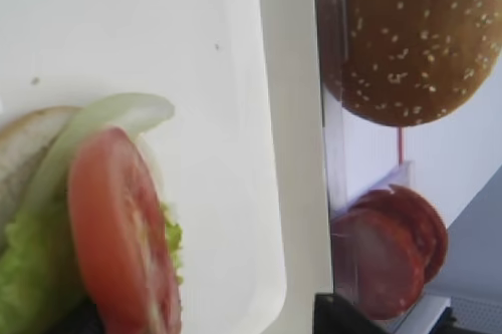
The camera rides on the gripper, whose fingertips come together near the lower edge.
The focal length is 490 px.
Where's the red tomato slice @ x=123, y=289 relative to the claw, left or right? Left
